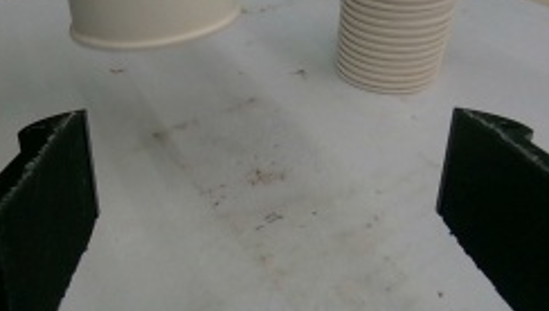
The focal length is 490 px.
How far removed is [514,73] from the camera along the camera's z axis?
35.9 centimetres

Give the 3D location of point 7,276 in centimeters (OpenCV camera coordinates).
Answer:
(-4.0, 1.8, 6.9)

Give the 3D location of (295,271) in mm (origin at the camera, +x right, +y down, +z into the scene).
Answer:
(9, 52, 221)

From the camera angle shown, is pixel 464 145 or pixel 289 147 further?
pixel 289 147

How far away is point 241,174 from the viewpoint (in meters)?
0.272

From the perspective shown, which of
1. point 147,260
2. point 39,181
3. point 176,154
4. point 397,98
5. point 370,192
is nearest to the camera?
point 39,181

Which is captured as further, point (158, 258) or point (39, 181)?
point (158, 258)

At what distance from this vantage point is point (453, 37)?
0.404 m

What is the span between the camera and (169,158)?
0.281 metres

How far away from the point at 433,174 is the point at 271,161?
88mm

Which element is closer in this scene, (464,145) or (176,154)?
(464,145)

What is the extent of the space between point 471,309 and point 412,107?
0.151m

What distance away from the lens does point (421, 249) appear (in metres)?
0.233

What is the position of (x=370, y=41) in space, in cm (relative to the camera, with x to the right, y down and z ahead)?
(6.0, -7.3, 32.2)

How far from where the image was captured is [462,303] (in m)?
0.211

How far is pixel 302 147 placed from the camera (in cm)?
29.1

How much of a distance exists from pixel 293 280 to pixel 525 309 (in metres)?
0.137

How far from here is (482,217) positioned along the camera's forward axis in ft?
0.327

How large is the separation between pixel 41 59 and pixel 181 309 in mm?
267

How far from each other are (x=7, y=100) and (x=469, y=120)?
322 mm

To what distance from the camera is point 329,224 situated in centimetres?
24.4

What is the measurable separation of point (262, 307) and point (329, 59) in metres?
0.223

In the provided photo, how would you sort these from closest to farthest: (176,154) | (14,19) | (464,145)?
(464,145)
(176,154)
(14,19)
